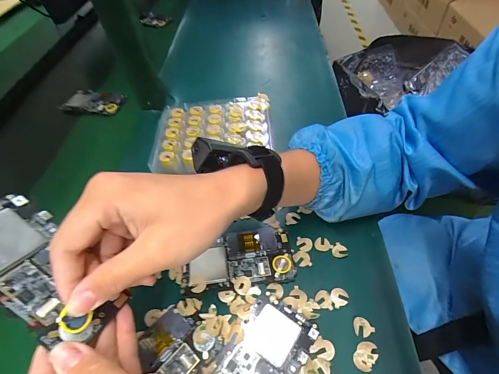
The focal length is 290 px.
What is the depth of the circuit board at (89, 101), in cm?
55.7
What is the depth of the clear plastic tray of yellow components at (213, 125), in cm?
42.8
